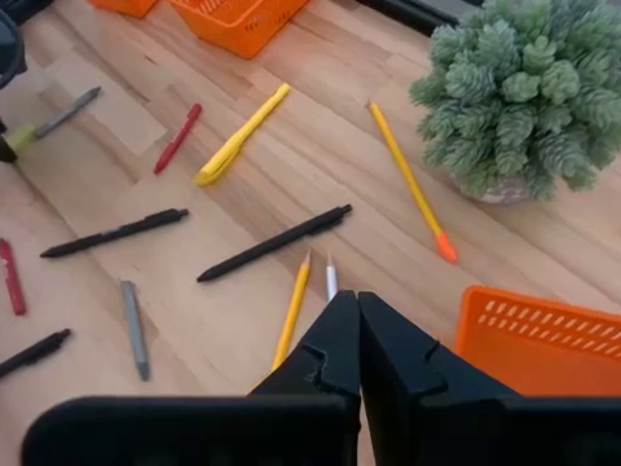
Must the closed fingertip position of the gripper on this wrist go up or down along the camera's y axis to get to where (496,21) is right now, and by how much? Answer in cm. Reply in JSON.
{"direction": "up", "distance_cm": 15.3}

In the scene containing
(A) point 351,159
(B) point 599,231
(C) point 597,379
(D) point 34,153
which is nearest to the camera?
(C) point 597,379

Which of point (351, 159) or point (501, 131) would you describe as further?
point (351, 159)

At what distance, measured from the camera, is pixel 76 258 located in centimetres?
39.3

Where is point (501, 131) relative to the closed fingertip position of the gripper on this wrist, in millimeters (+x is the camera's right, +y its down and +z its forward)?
(100, -79, 137)

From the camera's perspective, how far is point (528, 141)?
26.2cm

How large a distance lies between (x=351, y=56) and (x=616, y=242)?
11.80 inches

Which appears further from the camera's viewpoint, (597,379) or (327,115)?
(327,115)

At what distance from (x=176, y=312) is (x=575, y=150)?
0.311 metres

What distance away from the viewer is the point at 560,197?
0.338m

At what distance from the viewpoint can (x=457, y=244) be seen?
337mm

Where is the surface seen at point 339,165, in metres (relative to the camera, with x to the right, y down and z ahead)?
(0.027, -0.062, 0.387)

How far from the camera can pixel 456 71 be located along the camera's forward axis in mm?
244

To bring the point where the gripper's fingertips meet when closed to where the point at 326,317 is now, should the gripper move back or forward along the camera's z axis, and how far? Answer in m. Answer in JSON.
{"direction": "back", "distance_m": 0.021}

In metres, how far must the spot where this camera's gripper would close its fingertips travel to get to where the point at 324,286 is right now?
0.234

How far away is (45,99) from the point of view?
0.491 metres

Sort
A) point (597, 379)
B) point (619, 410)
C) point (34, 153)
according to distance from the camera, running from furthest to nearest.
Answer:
1. point (34, 153)
2. point (597, 379)
3. point (619, 410)

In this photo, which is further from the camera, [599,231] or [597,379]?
[599,231]

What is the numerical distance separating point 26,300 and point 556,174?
0.438m

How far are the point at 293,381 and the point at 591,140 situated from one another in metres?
0.286

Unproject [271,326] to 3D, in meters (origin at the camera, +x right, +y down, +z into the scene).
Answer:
(-0.031, 0.075, 0.335)

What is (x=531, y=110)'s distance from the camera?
0.805 ft

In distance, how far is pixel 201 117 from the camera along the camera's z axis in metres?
0.439

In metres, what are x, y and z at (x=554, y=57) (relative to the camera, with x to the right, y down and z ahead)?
(0.144, -0.104, 0.244)

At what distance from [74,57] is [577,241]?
575mm

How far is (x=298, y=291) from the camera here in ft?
1.109

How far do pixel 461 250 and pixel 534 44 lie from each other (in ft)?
0.511
